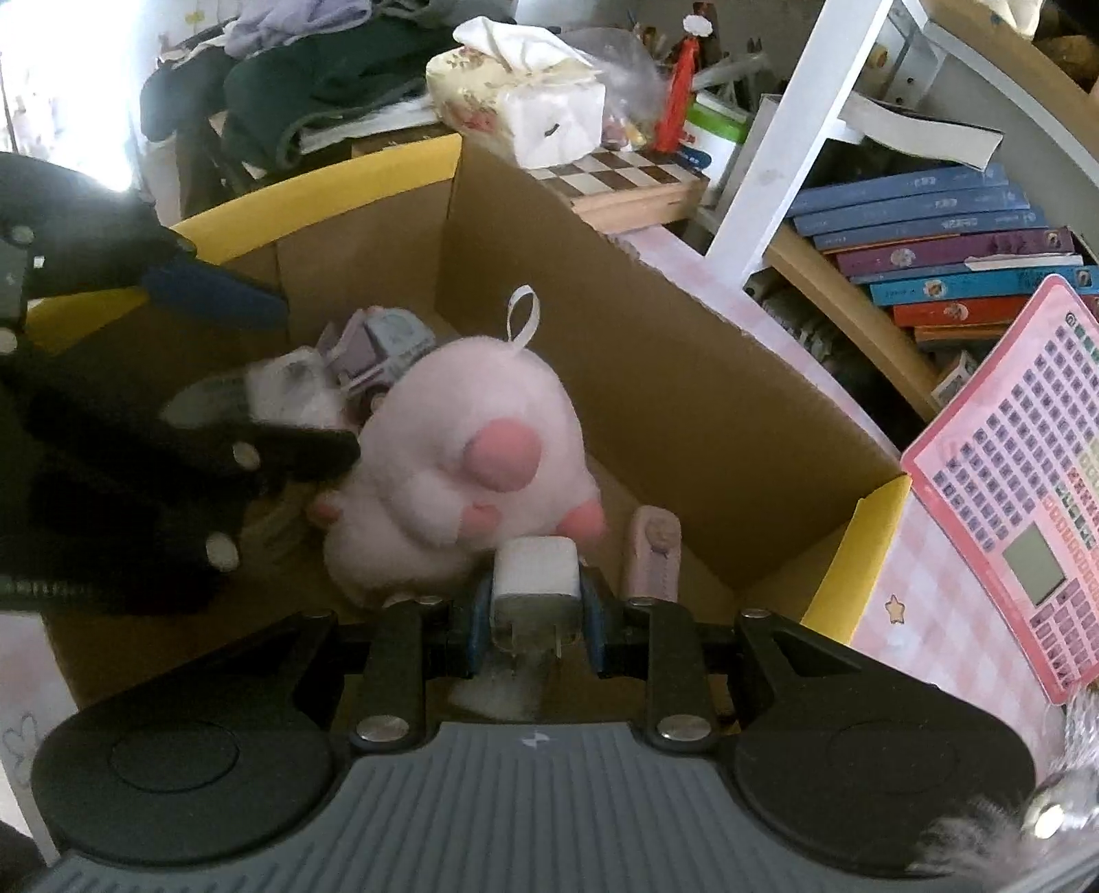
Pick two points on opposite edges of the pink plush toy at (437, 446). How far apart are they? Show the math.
Real size ≈ 6.6 cm
Opposite edges: (413, 367), (474, 563)
Apparent size = √((474 - 413)² + (563 - 367)²) = 205 px
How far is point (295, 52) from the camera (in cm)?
34.8
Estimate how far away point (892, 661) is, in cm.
23.4
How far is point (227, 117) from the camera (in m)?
0.357
